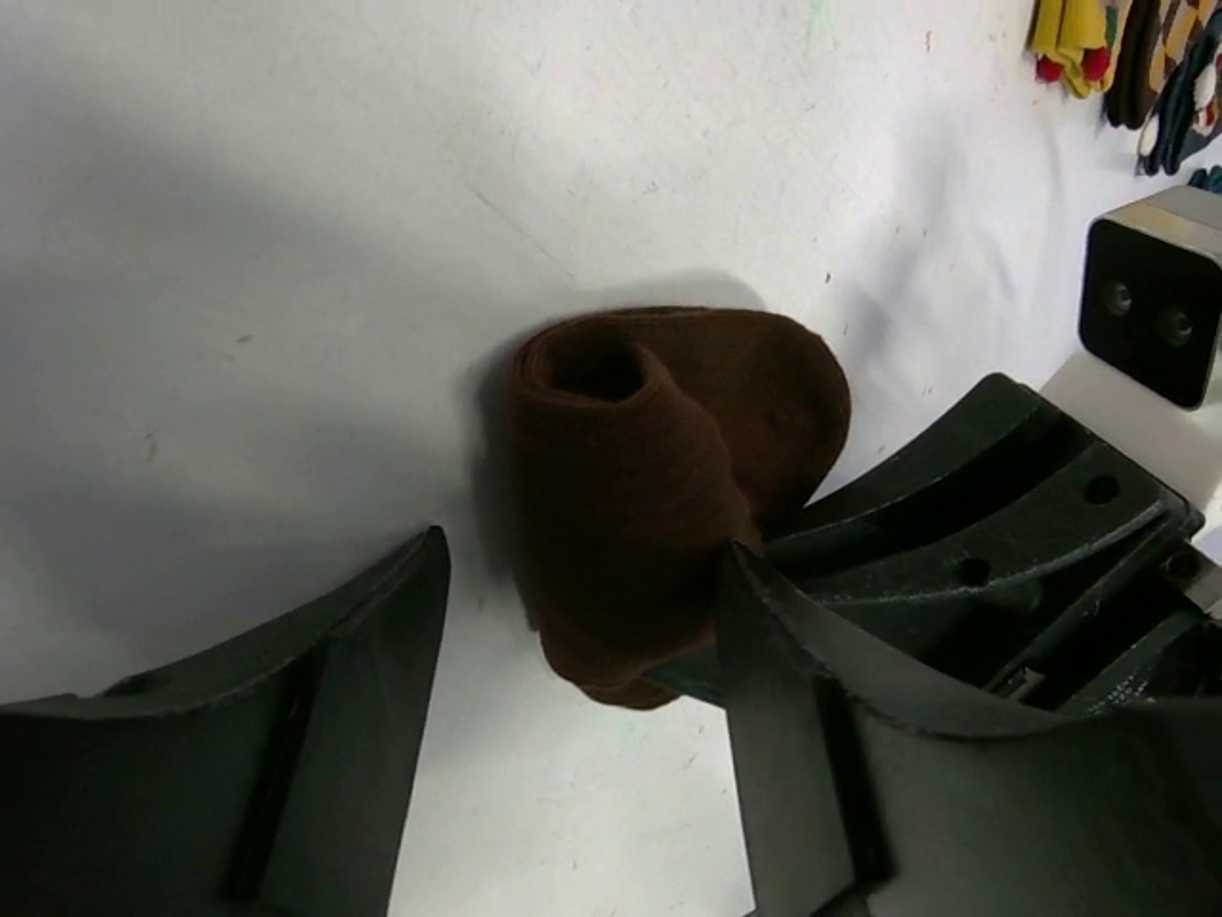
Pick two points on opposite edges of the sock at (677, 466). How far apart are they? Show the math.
Physical span ≈ 7.7 cm
Endpoints: (677, 306), (677, 652)
Span in pixels = 652 - 306 = 346 px
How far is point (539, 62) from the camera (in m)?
0.13
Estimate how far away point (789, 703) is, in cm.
8.5
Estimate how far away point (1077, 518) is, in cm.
16.4
